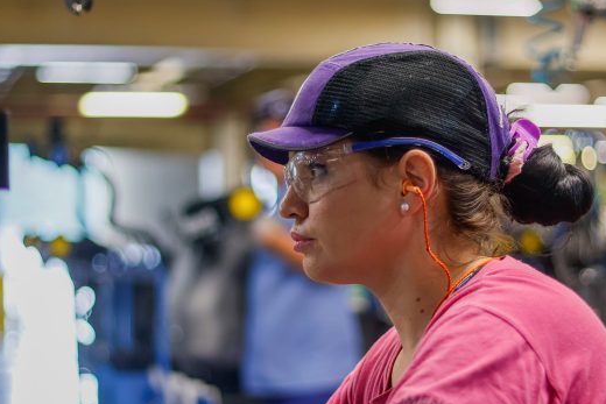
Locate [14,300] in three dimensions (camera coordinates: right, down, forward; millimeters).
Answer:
(-1757, 605, 7155)

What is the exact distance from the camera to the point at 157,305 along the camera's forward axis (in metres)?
6.06

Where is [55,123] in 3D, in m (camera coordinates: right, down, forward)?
(-1.24, -0.39, 5.91)

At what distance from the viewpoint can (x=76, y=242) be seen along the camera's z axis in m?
6.13

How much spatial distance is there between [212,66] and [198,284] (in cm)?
1008

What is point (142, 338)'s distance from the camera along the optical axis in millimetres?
6193

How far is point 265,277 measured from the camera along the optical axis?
482cm

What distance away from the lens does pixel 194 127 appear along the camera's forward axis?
62.2 ft

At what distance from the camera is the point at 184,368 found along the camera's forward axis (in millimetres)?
6448

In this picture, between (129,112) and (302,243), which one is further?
(129,112)

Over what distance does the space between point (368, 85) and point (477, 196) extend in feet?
0.65

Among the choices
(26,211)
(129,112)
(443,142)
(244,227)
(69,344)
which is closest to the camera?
(443,142)

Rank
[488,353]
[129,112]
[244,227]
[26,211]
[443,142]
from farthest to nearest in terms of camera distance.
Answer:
[129,112] → [26,211] → [244,227] → [443,142] → [488,353]

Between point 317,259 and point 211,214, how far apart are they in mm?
4156

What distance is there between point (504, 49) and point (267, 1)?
7.92 feet

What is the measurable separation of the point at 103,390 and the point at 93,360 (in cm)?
25

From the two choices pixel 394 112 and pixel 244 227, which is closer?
pixel 394 112

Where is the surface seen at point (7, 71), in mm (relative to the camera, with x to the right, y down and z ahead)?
(-3721, -1638, 14960)

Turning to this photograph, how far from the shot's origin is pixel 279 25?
1184 cm

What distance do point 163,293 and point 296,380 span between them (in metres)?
1.59

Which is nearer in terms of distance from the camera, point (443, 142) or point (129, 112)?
point (443, 142)

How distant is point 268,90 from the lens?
52.5 feet

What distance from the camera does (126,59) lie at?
12.3 metres
